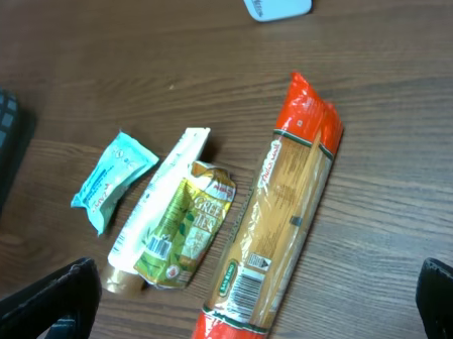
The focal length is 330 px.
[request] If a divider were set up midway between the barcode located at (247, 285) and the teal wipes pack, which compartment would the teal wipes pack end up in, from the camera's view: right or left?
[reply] left
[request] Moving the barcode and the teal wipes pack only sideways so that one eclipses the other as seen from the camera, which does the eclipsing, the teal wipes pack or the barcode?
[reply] the barcode
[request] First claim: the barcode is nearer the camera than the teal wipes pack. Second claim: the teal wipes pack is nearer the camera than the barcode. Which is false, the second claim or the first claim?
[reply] the second claim
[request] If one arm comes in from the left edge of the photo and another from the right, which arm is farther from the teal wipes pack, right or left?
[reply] right
